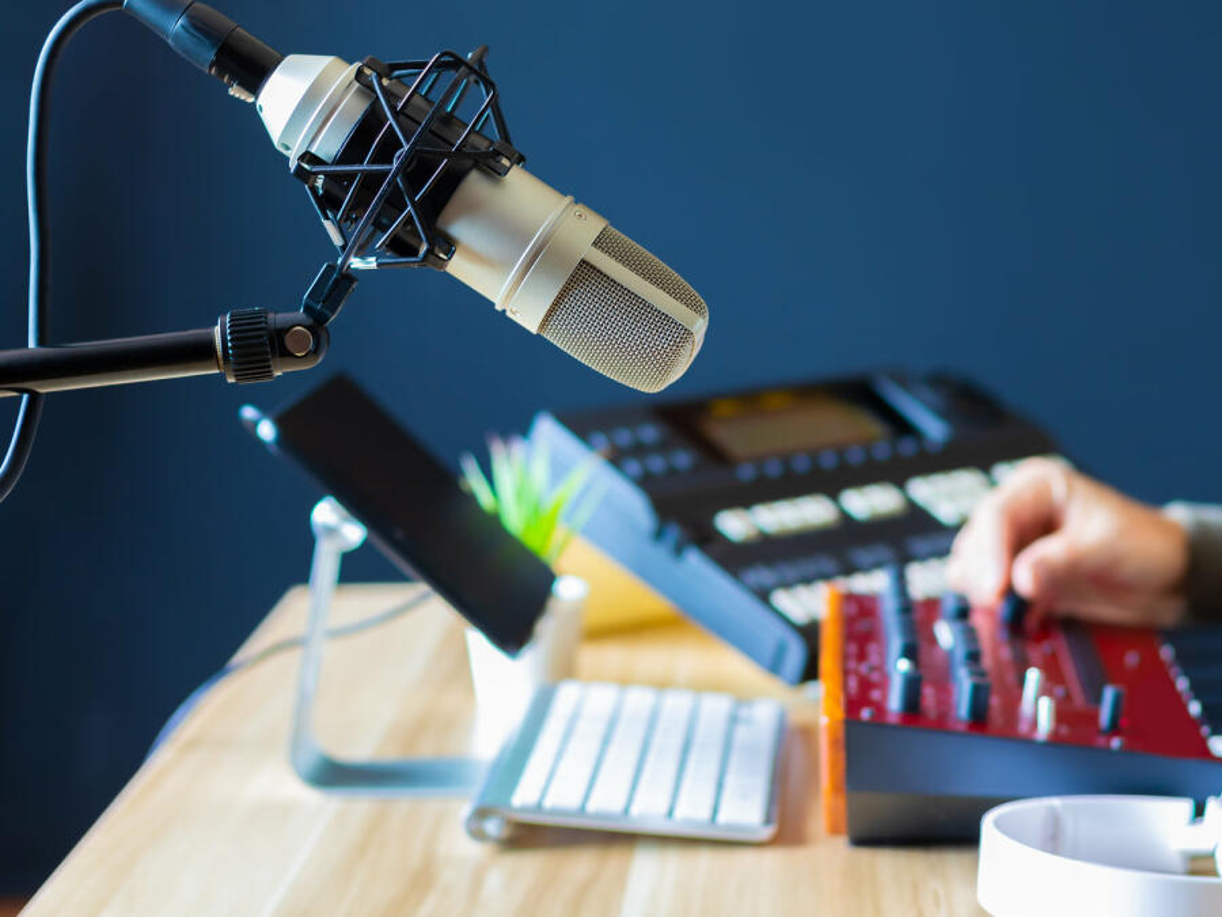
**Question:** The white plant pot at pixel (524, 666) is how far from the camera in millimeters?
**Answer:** About 1054 millimetres from the camera.

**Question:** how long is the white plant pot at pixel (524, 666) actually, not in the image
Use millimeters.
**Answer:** Estimated 95 millimetres.

